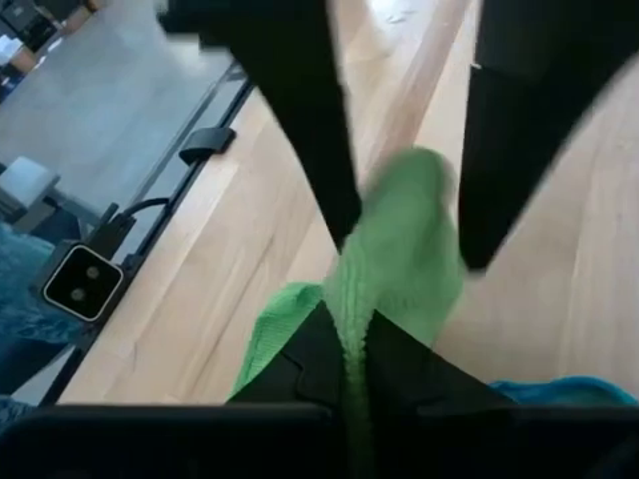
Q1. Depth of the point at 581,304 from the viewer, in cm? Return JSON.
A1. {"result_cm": 18}

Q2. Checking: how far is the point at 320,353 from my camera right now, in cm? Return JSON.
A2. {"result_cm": 7}

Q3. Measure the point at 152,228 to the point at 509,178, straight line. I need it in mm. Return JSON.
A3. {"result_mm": 303}

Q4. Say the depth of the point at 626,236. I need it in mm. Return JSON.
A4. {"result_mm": 183}

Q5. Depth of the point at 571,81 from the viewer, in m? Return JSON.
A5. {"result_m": 0.09}

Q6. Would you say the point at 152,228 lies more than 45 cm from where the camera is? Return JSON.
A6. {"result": false}

